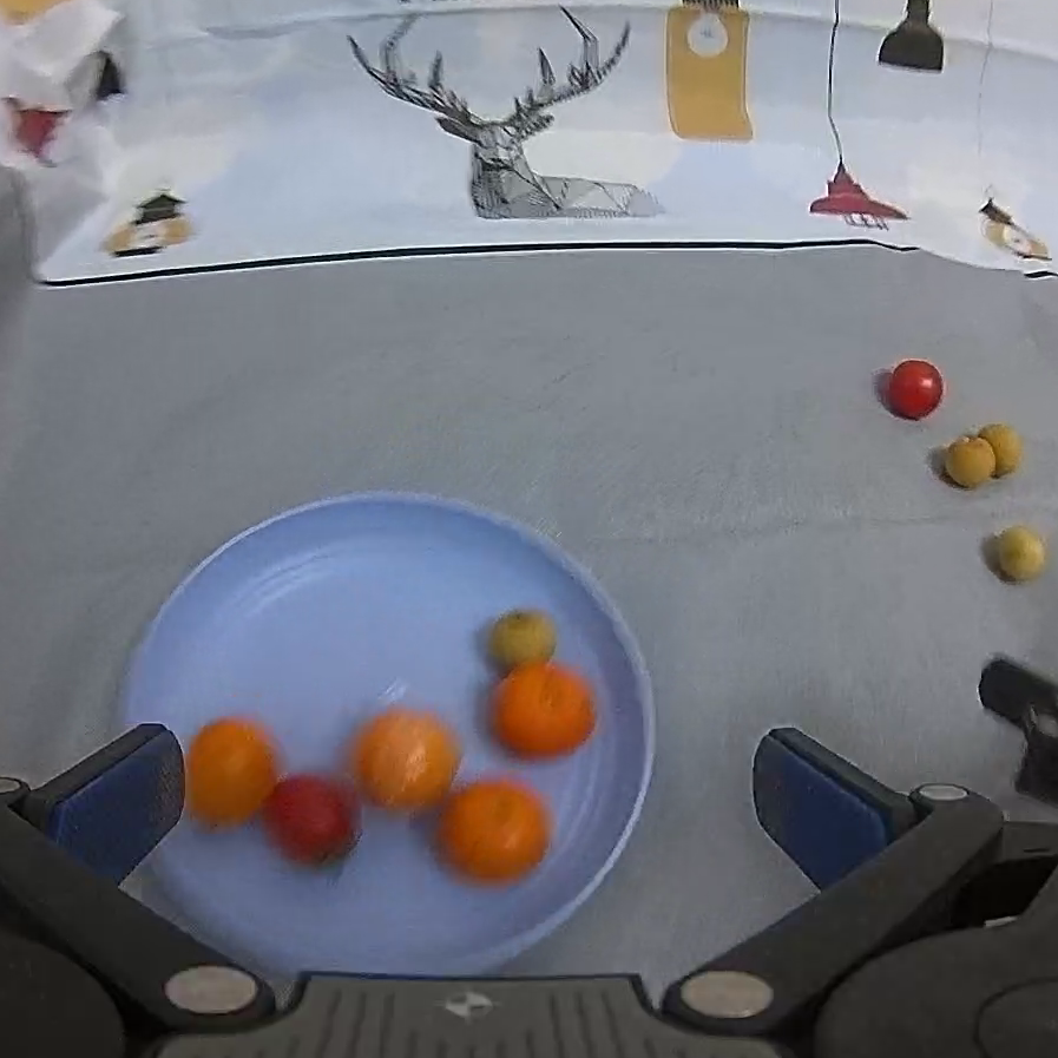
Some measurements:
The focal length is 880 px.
Q: To pick up the orange at (x=497, y=828), how wide is it across?
A: The width of the orange at (x=497, y=828) is 3.9cm.
Q: Which of the orange at (x=497, y=828) and the small yellow-brown round fruit at (x=523, y=637) is at the front, depth-wise?
A: Looking at the orange at (x=497, y=828) and the small yellow-brown round fruit at (x=523, y=637), what sits nearer the lens is the orange.
Q: At what distance from the camera does the red tomato at (x=307, y=813) appear?
A: The red tomato at (x=307, y=813) is at a depth of 28.4cm.
Q: What's the distance between the small yellow-brown round fruit at (x=523, y=637) and the blue plate at (x=339, y=610)?
A: distance from the small yellow-brown round fruit at (x=523, y=637) to the blue plate at (x=339, y=610) is roughly 7.7cm
